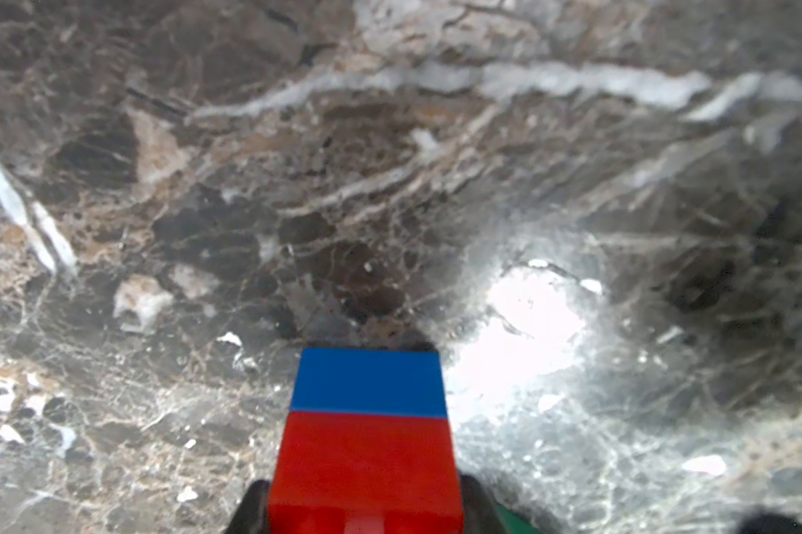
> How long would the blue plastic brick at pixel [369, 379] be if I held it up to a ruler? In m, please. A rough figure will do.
0.03m
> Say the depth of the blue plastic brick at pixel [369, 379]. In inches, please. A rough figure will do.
4in
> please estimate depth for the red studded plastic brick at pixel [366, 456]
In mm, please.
87mm
